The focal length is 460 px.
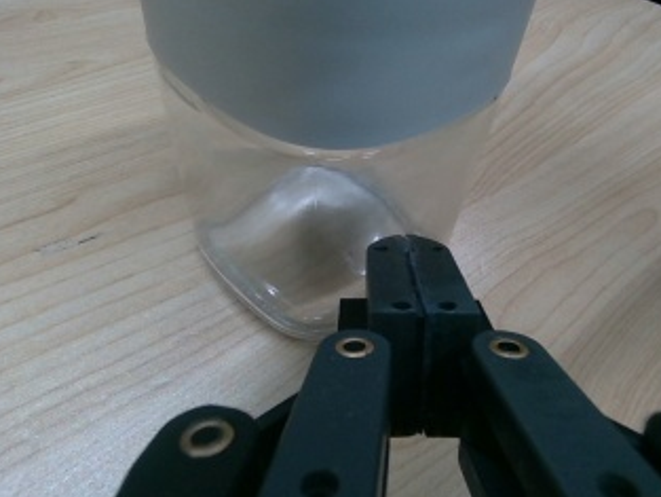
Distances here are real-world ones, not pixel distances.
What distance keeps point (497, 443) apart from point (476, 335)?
21mm

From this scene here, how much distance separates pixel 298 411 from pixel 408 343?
0.102ft

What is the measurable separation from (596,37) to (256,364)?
1.468 ft

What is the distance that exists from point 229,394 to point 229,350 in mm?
20

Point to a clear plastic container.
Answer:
[332,208]

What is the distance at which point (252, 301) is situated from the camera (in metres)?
0.215

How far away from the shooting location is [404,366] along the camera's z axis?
0.086 meters

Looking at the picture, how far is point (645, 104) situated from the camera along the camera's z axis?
0.358 metres

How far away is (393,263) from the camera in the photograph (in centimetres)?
11.7

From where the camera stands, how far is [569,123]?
1.079 feet

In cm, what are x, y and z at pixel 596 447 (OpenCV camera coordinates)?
(3.1, 2.3, 5.1)

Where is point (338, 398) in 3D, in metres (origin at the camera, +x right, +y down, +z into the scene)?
(0.001, 0.021, 0.063)

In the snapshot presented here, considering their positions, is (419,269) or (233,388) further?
(233,388)

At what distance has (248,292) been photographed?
218mm

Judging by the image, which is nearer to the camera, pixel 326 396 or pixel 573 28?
pixel 326 396

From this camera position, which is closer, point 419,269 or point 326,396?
point 326,396

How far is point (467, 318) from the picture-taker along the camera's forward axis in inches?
3.27

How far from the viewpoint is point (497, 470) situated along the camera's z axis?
66 millimetres
